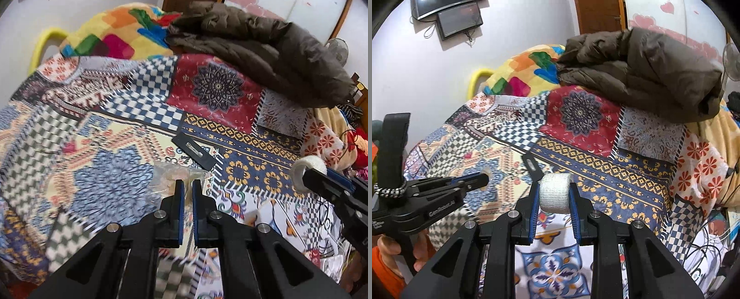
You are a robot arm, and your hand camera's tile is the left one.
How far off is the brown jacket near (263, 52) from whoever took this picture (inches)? About 9.9 in.
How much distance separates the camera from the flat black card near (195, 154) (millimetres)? About 226 mm.
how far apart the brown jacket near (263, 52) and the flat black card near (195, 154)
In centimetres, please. Straight line: 26.9 cm.
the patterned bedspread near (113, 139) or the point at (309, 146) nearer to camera The patterned bedspread near (113, 139) is closer.
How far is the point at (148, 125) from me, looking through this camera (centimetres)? Roughly 24.4 cm from the viewpoint.
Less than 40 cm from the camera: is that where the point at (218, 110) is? yes
